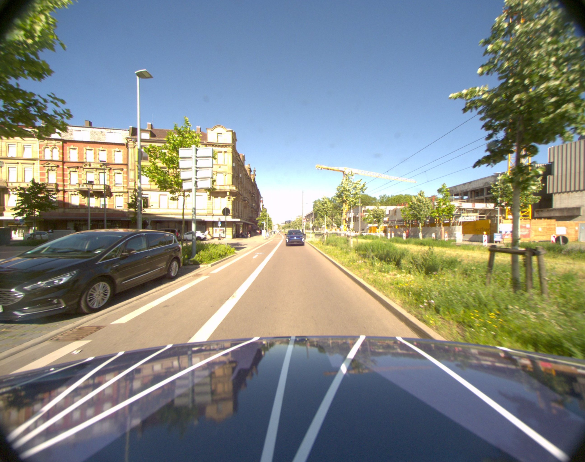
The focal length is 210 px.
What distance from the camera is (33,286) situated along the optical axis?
340 cm

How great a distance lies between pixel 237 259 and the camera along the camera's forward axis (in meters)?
12.4

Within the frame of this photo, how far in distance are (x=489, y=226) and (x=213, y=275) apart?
35.0 meters

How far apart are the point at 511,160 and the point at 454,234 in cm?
2562

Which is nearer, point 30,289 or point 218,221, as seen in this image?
point 30,289

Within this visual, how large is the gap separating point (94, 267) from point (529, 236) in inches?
1506

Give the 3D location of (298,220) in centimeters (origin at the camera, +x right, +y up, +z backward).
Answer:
(142, 401, -6622)

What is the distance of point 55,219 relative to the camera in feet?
104

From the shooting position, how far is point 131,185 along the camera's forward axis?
33.1 meters

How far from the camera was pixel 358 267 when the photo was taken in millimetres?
7335

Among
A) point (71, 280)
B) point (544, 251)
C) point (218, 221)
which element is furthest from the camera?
point (218, 221)

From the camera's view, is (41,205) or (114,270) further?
(41,205)

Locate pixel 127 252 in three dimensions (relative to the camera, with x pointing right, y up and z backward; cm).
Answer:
(-454, -51, -562)

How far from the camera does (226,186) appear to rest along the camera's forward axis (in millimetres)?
35116

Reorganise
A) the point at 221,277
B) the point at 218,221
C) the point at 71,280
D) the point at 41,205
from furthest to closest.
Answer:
the point at 218,221
the point at 41,205
the point at 221,277
the point at 71,280

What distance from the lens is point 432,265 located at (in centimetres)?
601

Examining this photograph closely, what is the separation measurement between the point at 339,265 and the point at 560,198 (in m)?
56.8

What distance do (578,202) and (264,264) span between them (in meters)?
58.7

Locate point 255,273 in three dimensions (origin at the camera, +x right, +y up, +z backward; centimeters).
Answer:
(-153, -160, -825)

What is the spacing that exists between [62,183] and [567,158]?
8598cm

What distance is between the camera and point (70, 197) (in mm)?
32180

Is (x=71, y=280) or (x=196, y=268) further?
(x=196, y=268)

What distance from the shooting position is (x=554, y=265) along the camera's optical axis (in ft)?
29.8
